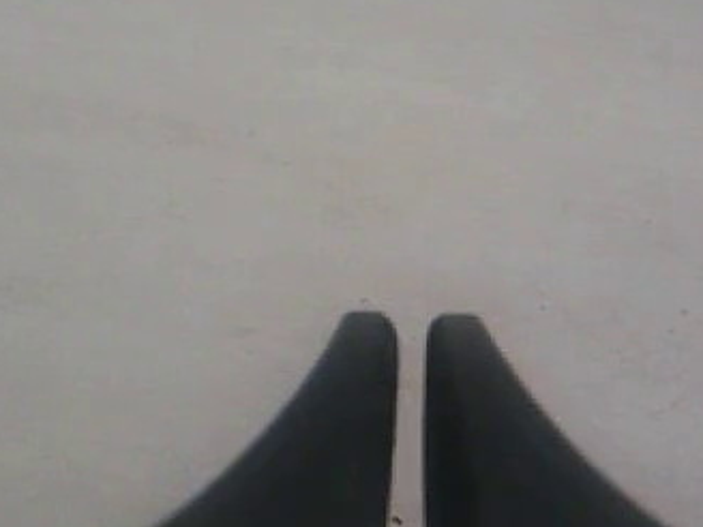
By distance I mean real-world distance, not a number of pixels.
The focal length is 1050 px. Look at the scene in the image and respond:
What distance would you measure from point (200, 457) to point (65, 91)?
186mm

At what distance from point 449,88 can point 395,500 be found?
36.6 cm

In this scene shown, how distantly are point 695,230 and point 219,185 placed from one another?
0.611 feet

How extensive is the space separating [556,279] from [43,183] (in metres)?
0.19

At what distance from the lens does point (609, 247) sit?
0.40m

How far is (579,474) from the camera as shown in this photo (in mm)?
82

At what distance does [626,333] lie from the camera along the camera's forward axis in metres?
0.36

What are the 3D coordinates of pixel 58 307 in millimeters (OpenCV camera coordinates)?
(-92, 13, 347)

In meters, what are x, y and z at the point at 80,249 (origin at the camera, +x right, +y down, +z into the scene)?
(-0.091, -0.005, 0.366)

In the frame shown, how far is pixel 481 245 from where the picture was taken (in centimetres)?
38.9

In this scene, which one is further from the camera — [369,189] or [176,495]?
[369,189]

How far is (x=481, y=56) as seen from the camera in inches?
19.11

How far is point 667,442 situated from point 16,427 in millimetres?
194

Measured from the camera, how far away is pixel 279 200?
39.6 centimetres

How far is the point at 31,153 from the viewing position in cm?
39.9

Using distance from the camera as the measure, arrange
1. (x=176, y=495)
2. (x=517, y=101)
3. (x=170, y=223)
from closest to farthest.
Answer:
(x=176, y=495), (x=170, y=223), (x=517, y=101)

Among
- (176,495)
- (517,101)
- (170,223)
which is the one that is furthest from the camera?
(517,101)

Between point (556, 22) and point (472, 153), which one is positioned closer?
point (472, 153)

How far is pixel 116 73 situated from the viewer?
0.44 m

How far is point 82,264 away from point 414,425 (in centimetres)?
26.5

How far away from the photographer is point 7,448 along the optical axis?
30.8 cm

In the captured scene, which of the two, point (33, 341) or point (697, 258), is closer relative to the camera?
point (33, 341)

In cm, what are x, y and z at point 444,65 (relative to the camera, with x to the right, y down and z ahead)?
(4.3, -9.1, 47.6)
